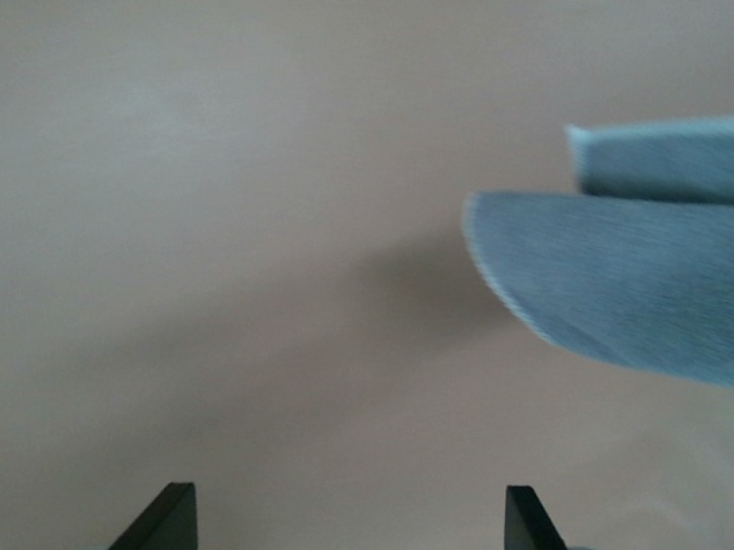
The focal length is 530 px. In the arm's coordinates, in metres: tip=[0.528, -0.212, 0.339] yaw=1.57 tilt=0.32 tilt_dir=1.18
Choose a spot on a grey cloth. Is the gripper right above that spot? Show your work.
Grey cloth: pixel (677, 274)
Where the gripper would land: (264, 291)
Gap right in the image ~ 0.148 m
Gap up in the image ~ 0.056 m
Image right, in the arm's axes = (cos(yaw), sin(yaw)) = (cos(1.57), sin(1.57)) = (0.001, 1.000)
Image up, in the arm's axes = (-sin(yaw), cos(yaw)) = (-1.000, 0.001)
Move = gap right * image right + gap up * image up = 0.148 * (0.001, 1.000) + 0.056 * (-1.000, 0.001) = (-0.056, 0.148) m
New position = tip + move = (0.528, -0.212) + (-0.056, 0.148) = (0.472, -0.064) m
Distance to move = sqrt((-0.056)**2 + 0.148**2) = 0.158 m
Lined up (within 0.02 m)? 0.158 >= 0.02, so no
